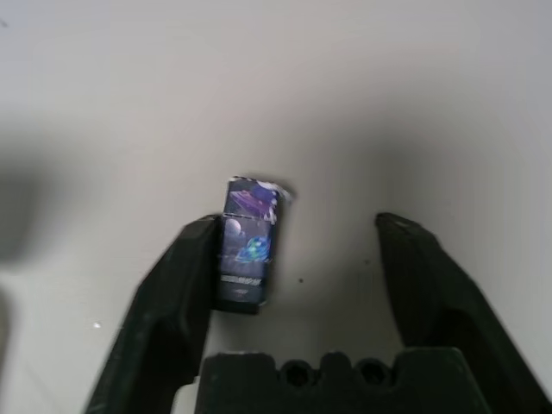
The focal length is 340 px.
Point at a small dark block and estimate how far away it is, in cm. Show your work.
Location: (246, 241)
Opposite edges: (237, 311), (261, 181)
Span in pixels = √((261 - 237)² + (311 - 181)²) = 132 px
Physical span ≈ 4.2 cm
Distance from the camera = focal length · physical span / span in pixels = 340 · 4.2 / 132 = 10.8 cm
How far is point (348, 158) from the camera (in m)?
0.125
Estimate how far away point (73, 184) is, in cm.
12.6
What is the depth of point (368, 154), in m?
0.125
